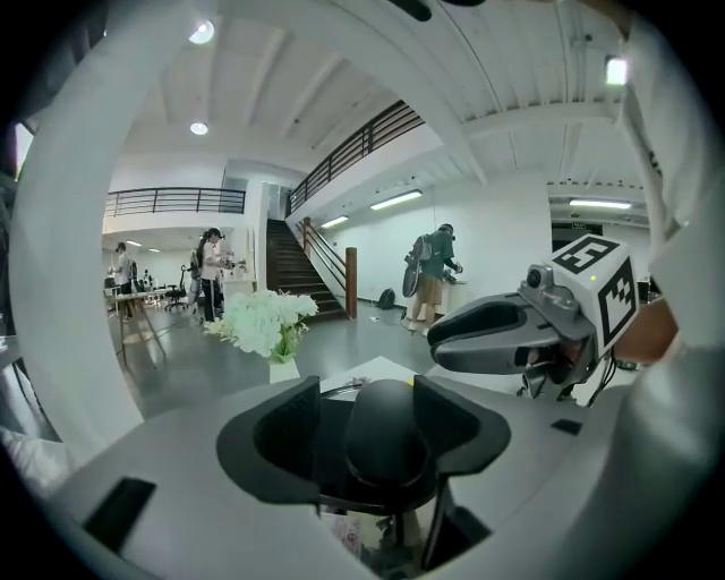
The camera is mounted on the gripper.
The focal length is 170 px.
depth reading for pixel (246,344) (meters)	0.2
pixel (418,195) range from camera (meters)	2.7
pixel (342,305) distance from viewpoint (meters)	3.3
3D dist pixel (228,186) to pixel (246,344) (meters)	7.3
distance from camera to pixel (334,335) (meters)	2.3
